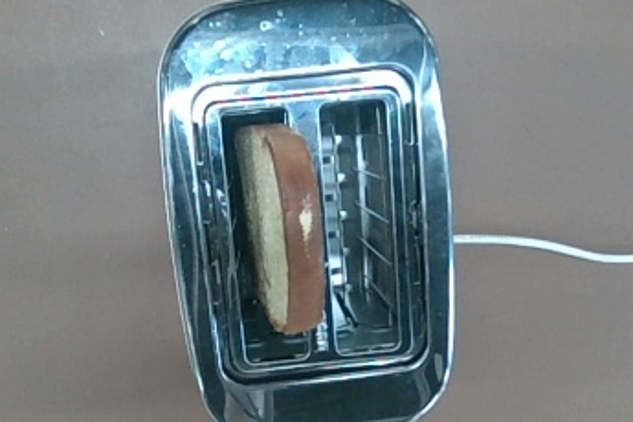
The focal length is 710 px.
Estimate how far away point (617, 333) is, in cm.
60.6
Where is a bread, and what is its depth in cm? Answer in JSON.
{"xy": [283, 197], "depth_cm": 32.4}
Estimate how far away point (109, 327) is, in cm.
58.0
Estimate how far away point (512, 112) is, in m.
0.562
